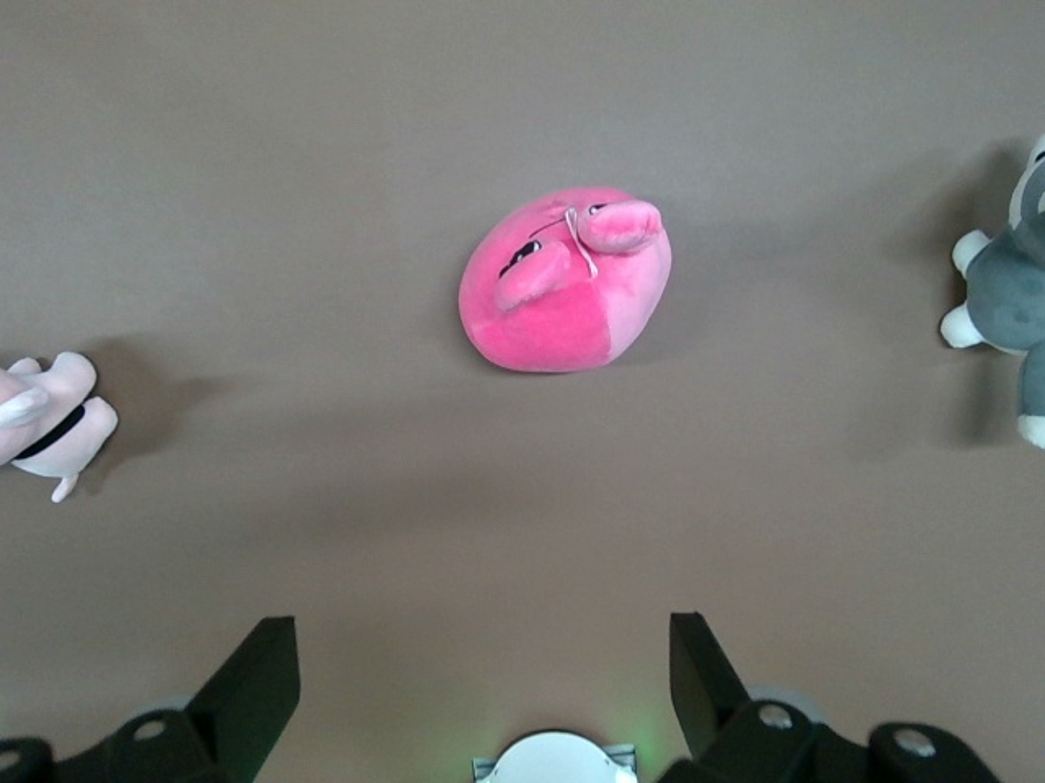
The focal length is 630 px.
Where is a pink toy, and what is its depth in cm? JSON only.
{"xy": [564, 281], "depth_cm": 45.9}
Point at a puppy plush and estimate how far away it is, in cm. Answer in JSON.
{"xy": [51, 416], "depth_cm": 56.5}
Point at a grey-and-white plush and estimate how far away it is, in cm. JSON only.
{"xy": [1013, 294], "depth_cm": 54.2}
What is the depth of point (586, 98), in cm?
58.3
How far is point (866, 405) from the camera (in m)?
0.634
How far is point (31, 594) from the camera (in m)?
0.674
